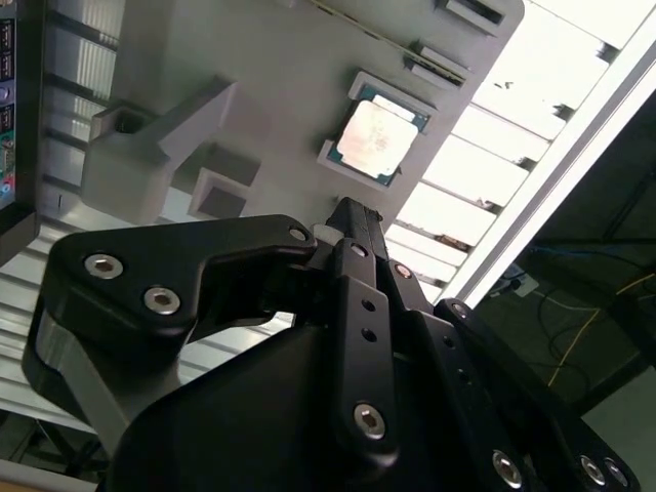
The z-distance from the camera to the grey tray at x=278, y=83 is 10.3 inches.
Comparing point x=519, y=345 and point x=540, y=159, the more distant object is point x=519, y=345.
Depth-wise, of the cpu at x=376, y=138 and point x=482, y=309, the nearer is the cpu at x=376, y=138.
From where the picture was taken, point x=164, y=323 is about 2.6 inches away.
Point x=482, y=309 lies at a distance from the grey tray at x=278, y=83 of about 52.1 inches.
